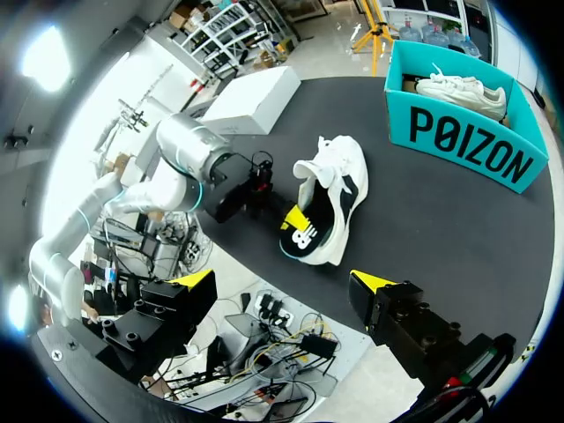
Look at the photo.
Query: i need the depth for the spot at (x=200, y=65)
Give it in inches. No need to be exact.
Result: Around 136 in
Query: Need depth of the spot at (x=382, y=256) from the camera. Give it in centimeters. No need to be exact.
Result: Around 31 cm
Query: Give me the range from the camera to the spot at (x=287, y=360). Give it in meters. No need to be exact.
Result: Around 0.82 m
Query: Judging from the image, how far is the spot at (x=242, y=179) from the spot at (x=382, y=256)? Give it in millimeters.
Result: Around 292 mm
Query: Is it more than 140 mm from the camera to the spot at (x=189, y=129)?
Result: Yep
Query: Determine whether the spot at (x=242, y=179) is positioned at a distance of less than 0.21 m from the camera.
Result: Nope
